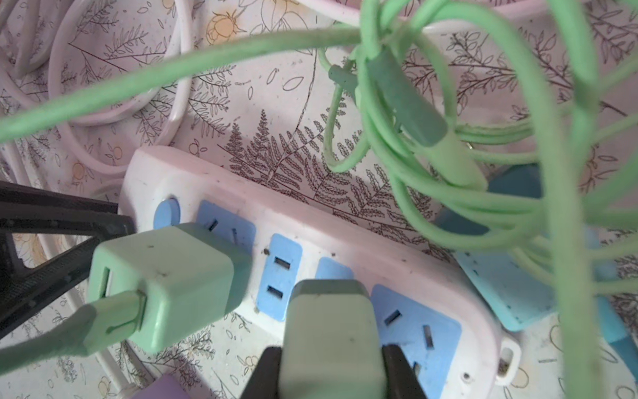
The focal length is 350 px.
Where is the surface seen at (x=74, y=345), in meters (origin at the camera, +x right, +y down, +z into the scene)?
(-0.075, 0.041, 0.116)

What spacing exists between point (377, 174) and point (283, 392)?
0.343 feet

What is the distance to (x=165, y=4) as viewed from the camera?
20.8 cm

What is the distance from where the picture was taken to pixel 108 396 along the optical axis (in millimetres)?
259

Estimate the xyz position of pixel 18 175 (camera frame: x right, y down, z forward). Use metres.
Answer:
(-0.220, -0.018, 0.267)

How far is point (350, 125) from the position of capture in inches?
6.54

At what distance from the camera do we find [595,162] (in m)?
0.13

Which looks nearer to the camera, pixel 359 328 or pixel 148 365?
pixel 359 328

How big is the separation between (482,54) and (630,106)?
0.06m

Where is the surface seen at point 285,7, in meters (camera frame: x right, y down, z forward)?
(-0.017, -0.093, 0.175)

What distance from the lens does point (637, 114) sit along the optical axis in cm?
11.9

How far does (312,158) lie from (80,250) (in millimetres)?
118

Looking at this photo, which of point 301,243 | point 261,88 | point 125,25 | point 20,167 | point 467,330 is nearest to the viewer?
point 467,330

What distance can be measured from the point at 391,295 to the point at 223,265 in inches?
2.70

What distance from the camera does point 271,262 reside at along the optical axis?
154 mm

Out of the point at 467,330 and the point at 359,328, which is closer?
the point at 359,328

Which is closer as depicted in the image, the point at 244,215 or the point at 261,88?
the point at 244,215

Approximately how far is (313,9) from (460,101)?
0.274 feet

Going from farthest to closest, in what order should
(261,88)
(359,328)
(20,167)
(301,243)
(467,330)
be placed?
(20,167) → (261,88) → (301,243) → (467,330) → (359,328)

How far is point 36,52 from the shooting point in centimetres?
25.5

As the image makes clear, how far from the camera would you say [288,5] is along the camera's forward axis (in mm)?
175

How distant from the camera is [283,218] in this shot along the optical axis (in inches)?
5.87
